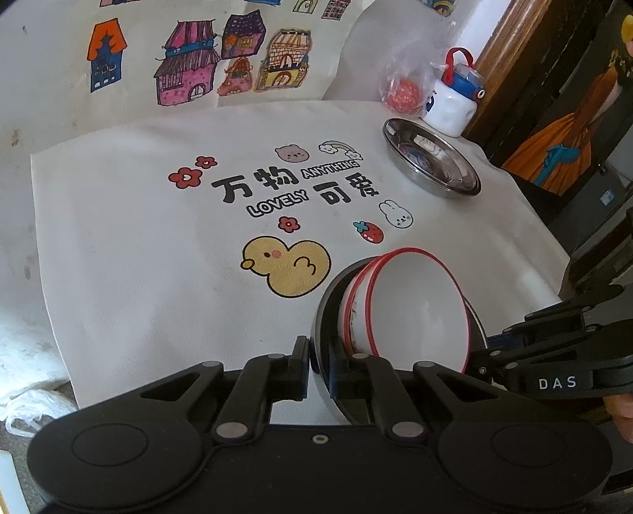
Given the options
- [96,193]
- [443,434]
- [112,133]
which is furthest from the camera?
[112,133]

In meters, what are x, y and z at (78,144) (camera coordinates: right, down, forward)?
(-0.257, -0.125, 0.231)

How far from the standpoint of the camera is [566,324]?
14.7 cm

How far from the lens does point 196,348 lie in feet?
0.56

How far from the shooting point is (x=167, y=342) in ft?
0.55

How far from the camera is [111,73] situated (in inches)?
8.59

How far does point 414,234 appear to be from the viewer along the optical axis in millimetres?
309

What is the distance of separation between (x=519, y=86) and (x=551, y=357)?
2.576 ft

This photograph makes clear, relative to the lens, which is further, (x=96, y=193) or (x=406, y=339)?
(x=96, y=193)

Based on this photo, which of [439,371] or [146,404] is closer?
[146,404]

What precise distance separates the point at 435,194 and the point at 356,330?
0.30 m

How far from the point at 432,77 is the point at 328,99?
0.764 ft

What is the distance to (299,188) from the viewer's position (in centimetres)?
29.3

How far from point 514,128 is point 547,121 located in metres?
0.15

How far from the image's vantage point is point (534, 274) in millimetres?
351

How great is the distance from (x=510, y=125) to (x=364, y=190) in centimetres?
70.9

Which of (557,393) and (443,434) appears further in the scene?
(557,393)

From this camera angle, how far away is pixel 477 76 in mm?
455

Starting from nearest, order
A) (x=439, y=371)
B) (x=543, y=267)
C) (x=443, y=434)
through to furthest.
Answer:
(x=443, y=434) → (x=439, y=371) → (x=543, y=267)

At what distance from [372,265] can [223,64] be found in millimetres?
319

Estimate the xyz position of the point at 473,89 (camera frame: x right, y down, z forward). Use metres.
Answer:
(0.307, -0.335, 0.465)

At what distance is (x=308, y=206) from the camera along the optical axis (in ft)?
0.93

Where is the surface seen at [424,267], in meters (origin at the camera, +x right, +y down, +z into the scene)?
(0.066, 0.006, 0.176)
